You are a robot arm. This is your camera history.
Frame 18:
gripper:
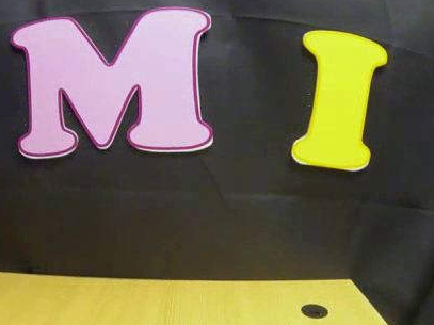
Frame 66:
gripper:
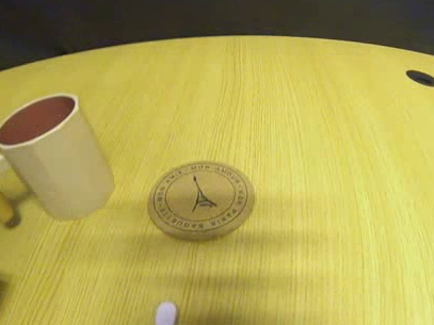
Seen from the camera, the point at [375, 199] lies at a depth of 27.7 centimeters.
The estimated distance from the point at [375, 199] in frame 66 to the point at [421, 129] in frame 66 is 16.1 centimeters.
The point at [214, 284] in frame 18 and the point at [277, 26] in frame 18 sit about 59.7 centimeters from each other.
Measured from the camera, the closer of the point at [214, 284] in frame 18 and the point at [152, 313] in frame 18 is the point at [152, 313] in frame 18.
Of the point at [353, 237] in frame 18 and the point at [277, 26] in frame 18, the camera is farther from the point at [353, 237] in frame 18.
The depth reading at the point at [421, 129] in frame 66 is 35.9 centimeters.
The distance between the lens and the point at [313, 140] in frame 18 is 64.2 centimeters.
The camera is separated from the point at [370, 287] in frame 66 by 21.2 centimeters.
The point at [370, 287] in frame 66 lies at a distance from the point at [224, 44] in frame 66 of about 49.6 centimeters.
